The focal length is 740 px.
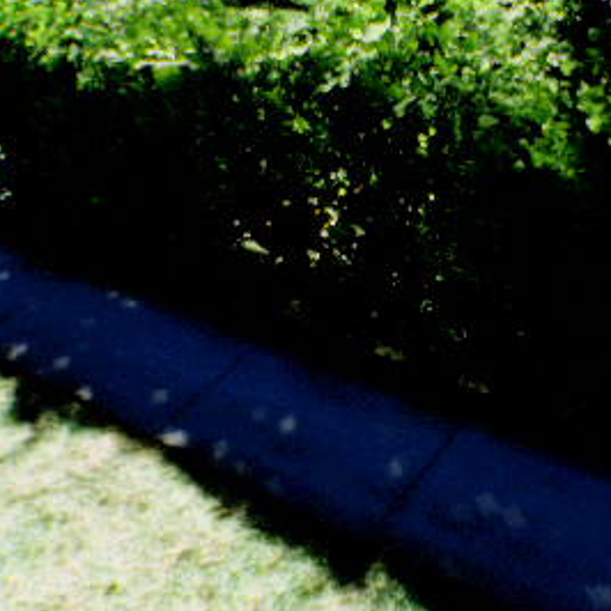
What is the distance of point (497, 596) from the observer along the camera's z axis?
12.0ft

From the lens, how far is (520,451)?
4404 mm

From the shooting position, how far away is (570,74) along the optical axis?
3504 mm

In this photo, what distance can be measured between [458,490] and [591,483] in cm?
78

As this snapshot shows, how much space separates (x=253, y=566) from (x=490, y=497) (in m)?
1.38

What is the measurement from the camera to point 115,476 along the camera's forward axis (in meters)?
4.88

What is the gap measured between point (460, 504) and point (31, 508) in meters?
2.60

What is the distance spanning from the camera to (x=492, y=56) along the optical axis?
3.57 meters

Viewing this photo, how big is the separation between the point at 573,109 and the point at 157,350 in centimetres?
372

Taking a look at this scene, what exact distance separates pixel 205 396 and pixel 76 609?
1.66 metres

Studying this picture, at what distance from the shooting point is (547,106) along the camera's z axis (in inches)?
139

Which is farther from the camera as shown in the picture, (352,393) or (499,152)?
(352,393)

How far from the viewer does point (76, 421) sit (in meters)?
5.39

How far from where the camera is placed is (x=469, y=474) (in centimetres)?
434

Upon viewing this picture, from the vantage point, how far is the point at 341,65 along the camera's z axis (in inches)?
165

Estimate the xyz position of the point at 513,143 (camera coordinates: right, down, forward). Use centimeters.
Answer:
(103, -79, 345)

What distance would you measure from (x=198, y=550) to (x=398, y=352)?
208 centimetres

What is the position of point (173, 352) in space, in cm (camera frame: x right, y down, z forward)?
(-95, 36, 588)

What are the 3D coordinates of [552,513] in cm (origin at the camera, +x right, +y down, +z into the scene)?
(141, 117, 399)
